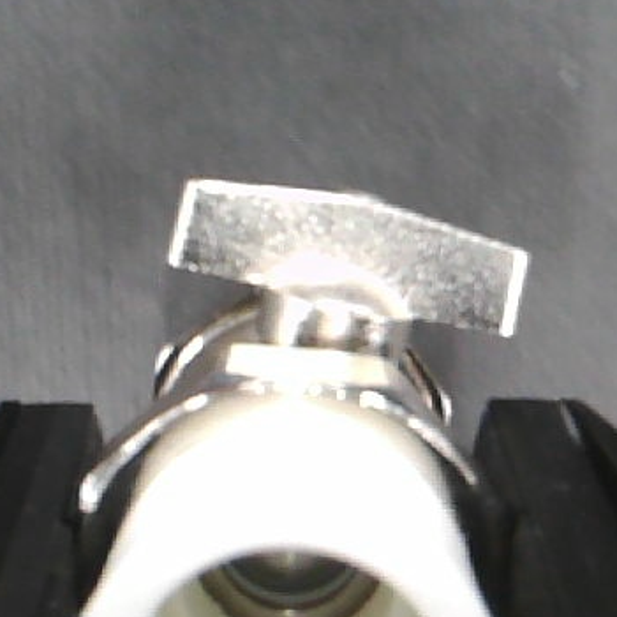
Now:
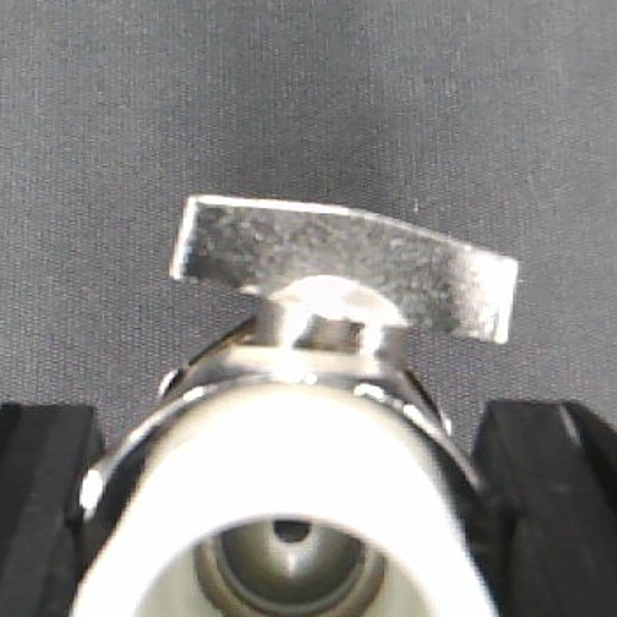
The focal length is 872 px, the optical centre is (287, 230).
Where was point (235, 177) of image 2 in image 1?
[201, 14]
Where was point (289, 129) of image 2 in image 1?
out of view
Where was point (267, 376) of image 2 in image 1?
moved
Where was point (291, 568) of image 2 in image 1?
moved
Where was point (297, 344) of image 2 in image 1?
moved
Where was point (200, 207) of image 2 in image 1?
moved
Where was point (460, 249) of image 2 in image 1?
moved
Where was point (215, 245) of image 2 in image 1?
moved
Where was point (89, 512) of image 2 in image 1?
moved
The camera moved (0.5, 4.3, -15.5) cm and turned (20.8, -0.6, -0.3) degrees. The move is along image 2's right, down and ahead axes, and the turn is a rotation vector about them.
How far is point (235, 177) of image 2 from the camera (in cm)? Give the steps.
In image 1: (201, 14)
Lens distortion: small
Without the rotation = (201, 14) rotated by (-20.8, 0.6, 0.3) degrees = (212, 335)
Shift in y = 335 − 177 = 158 px
Pixels from centre = 335 − 230 = 105 px
Depth = (focal length × move down − pixels from centre × move ahead) / shift = (872 × 4.3 − 105 × (-15.5)) / 158 = (3749.6 − (-1627.5)) / 158 = 5377.1 / 158 = 34.0 cm
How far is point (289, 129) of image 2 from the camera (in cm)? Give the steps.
In image 1: out of view, so can't triangulate
Estimated depth ≈ 34.5 cm
